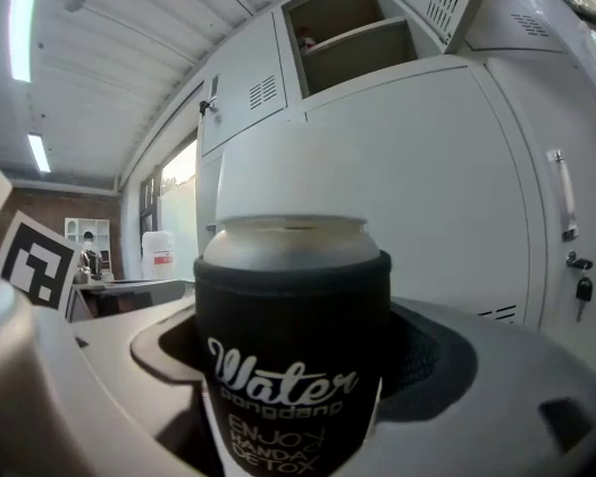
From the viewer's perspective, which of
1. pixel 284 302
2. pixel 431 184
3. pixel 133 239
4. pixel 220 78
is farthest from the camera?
pixel 133 239

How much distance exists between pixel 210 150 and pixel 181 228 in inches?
75.28

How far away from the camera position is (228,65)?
1.025ft

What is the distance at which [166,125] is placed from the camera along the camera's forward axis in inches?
57.85

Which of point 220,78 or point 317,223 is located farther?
point 220,78

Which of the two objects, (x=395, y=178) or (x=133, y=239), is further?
(x=133, y=239)

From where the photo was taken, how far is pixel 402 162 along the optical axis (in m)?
0.174

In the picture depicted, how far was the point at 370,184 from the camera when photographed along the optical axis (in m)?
0.195

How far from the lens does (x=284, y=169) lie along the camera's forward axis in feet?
0.242

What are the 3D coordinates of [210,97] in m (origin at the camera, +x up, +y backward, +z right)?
(0.389, -0.348, -0.244)

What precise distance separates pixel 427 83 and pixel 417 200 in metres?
0.162

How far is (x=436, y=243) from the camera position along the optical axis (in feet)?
0.541

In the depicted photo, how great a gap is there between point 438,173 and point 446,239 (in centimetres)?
7.5

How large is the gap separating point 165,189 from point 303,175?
2958mm

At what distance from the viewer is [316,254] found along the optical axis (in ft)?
0.246

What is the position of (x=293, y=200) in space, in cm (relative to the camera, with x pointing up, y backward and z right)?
(1.7, -7.4, -0.2)

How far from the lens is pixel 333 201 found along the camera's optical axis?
7.5cm

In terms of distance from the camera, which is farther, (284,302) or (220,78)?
(220,78)

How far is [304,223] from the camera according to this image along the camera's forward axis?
0.077 m

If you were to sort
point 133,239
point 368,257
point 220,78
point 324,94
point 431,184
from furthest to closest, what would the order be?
point 133,239 > point 220,78 > point 324,94 > point 431,184 > point 368,257

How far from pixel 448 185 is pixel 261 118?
313mm

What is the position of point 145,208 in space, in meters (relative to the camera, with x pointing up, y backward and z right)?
(0.489, -2.484, -2.813)

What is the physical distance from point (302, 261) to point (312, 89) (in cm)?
32.2
